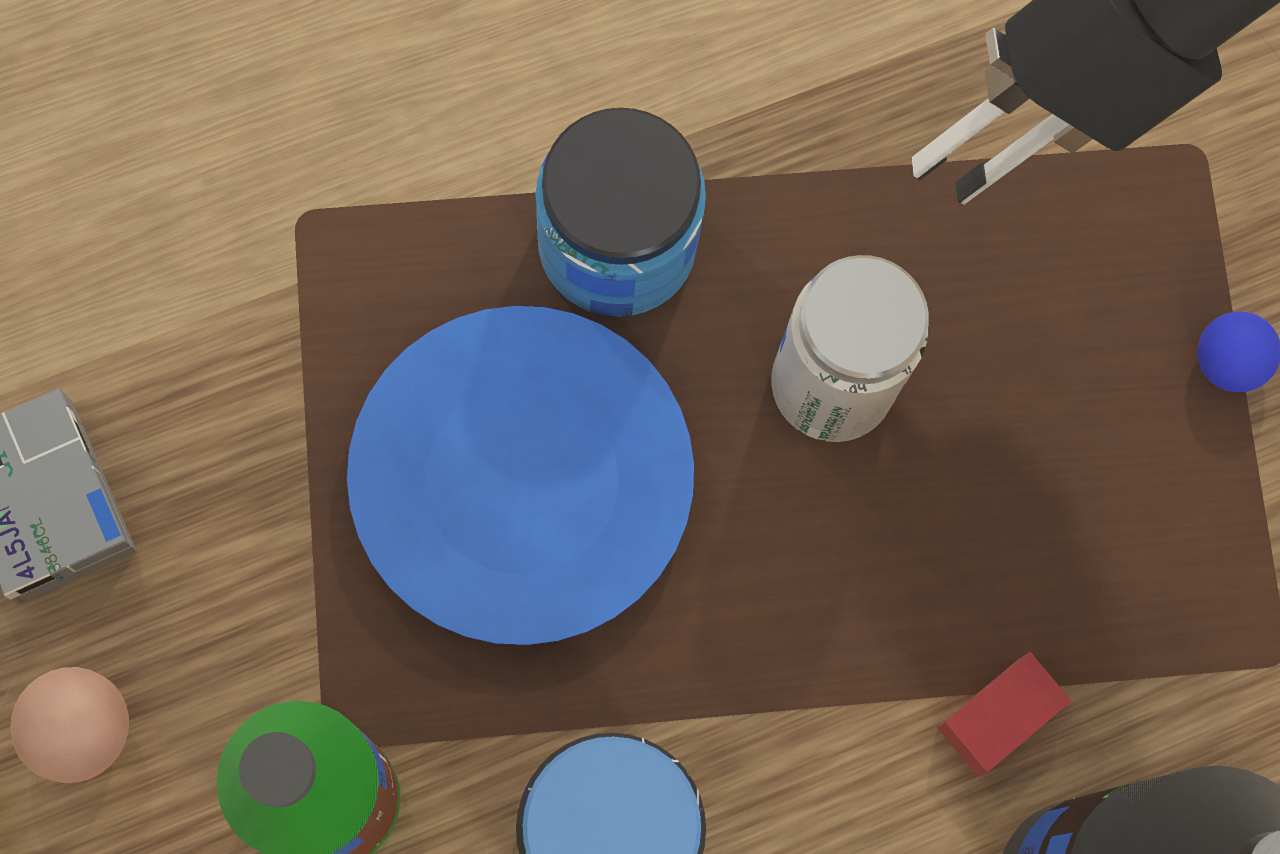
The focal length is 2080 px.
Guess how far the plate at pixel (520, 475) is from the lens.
109.1 cm

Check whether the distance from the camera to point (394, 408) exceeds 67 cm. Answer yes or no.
yes

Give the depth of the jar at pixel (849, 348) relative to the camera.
98.2 cm

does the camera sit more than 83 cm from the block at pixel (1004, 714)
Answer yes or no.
yes

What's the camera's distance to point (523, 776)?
105.9 cm

